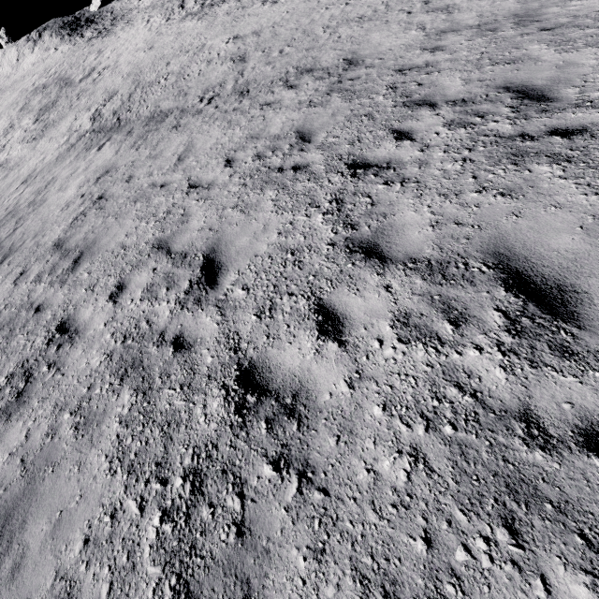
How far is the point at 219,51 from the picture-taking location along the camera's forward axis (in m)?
15.9

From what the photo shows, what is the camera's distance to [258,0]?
63.2ft

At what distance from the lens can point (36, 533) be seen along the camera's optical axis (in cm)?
281

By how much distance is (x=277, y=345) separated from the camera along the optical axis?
337 centimetres

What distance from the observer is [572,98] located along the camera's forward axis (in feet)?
14.4

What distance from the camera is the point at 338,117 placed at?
6.80m

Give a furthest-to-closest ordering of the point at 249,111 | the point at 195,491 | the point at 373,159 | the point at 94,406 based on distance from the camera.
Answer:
1. the point at 249,111
2. the point at 373,159
3. the point at 94,406
4. the point at 195,491

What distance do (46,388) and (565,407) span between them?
5.85 m

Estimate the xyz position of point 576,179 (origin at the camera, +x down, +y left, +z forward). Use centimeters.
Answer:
(-138, -317, 343)

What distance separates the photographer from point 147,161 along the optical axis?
32.2 ft

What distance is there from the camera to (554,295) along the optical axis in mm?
2674

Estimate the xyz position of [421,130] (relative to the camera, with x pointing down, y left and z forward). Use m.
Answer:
(-2.98, -2.15, 5.28)

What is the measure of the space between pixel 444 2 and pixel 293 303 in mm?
11804

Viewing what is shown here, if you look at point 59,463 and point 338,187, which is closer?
point 59,463

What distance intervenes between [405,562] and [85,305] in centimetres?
592

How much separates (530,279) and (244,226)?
412 centimetres

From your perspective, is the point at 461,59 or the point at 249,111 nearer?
the point at 461,59

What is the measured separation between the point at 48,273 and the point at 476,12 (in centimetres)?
1271

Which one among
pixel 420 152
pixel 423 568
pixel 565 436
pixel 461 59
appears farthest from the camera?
pixel 461 59

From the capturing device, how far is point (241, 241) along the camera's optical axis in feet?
16.3

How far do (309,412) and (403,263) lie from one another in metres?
1.99

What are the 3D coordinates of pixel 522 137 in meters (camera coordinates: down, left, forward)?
(-2.30, -3.16, 4.24)

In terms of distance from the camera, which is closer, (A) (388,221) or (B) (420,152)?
(A) (388,221)
